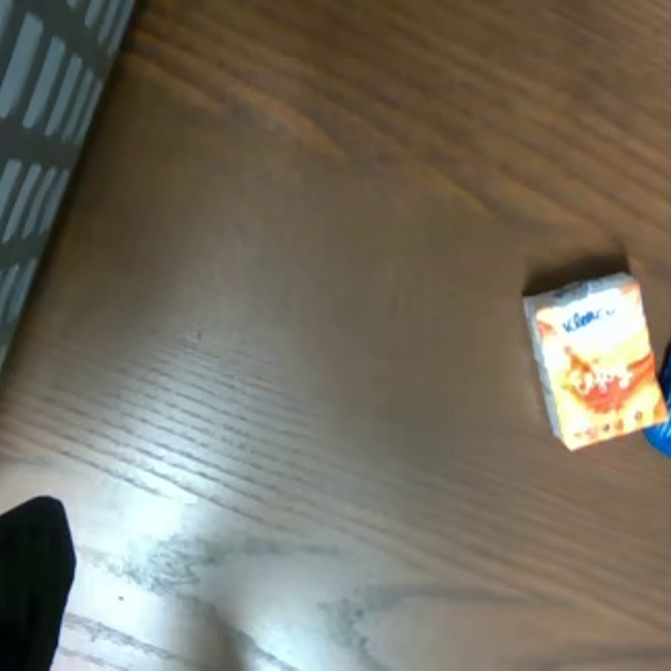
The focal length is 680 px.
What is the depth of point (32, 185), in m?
0.245
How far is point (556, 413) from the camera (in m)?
0.322
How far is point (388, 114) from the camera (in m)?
0.319
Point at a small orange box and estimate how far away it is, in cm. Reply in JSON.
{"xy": [582, 317], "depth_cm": 31.2}
